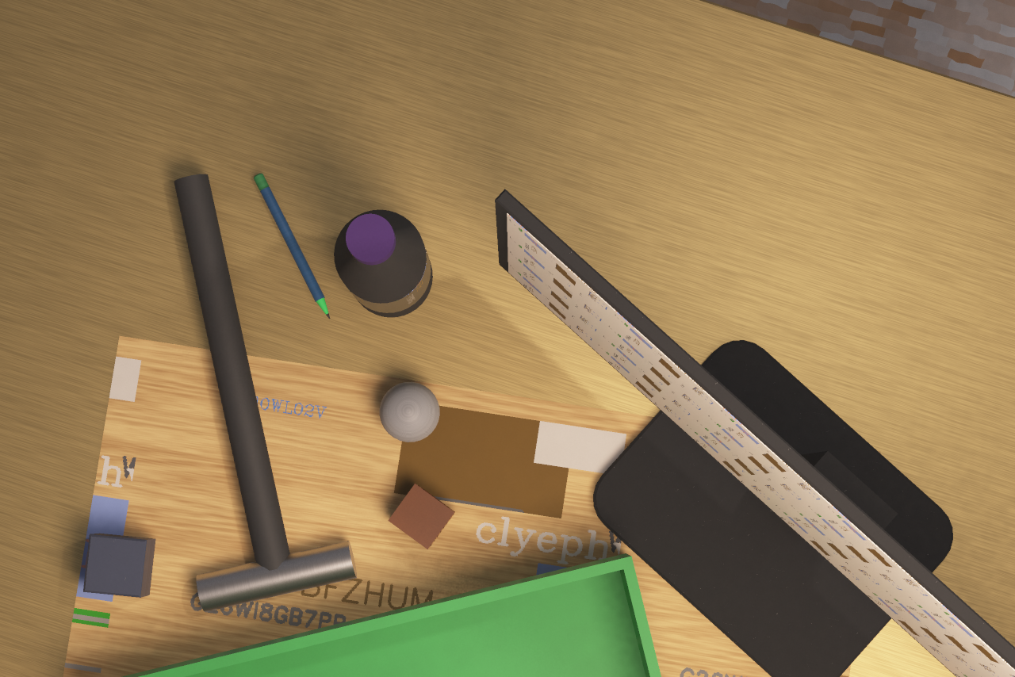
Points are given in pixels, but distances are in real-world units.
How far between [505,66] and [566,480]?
303 millimetres

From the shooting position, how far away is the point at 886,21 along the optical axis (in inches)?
93.70

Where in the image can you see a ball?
(409,411)

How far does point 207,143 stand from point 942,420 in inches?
22.31

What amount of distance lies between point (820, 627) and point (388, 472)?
326 mm

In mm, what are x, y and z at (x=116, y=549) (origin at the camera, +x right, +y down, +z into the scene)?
(-273, 147, 1511)

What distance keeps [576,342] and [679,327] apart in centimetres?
7.5

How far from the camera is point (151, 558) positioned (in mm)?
1538

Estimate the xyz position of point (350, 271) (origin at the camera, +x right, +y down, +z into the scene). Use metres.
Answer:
(-0.102, -0.043, 1.405)

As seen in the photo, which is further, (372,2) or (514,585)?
(372,2)

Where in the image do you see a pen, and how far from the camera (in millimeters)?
(291, 242), 1560 millimeters

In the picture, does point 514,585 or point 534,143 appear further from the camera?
point 534,143

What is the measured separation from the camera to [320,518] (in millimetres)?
1552

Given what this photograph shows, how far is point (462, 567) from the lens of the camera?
1549 mm

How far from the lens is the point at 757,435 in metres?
1.139

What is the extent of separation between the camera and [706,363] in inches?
61.01

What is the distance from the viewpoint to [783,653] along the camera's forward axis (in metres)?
1.534

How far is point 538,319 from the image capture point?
5.127 feet

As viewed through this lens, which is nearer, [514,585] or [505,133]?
[514,585]
